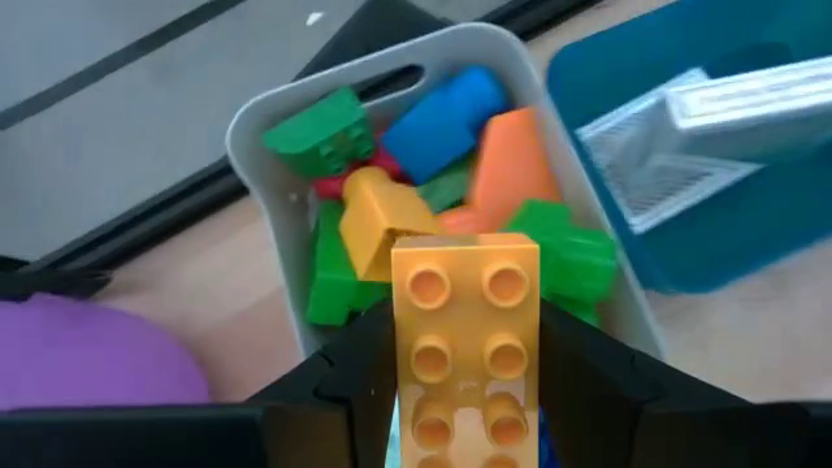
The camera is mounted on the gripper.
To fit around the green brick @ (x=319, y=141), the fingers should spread 44 mm.
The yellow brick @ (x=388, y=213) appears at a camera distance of 178 mm.
